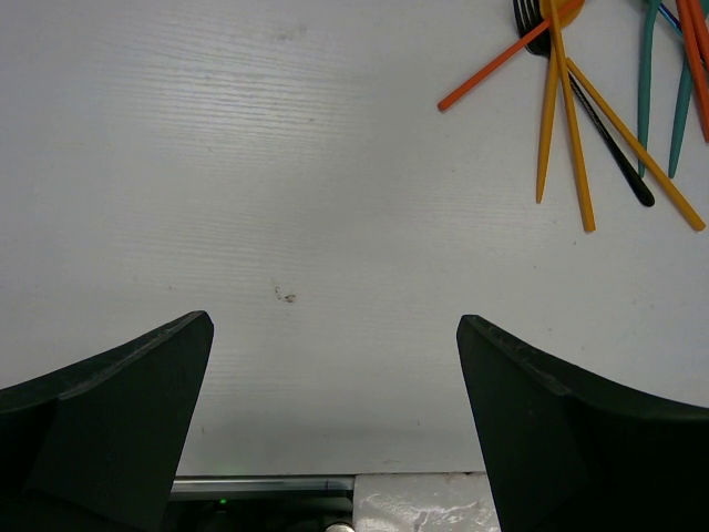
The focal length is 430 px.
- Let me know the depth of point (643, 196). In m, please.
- It's roughly 0.350 m from the lens.
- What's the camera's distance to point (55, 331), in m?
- Around 0.297 m.
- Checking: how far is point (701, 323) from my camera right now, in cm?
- Roughly 36.9 cm from the viewpoint.
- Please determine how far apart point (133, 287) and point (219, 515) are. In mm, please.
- Just about 173 mm.
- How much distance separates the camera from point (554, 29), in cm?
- It's roughly 31.7 cm from the lens.
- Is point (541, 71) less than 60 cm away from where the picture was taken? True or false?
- true
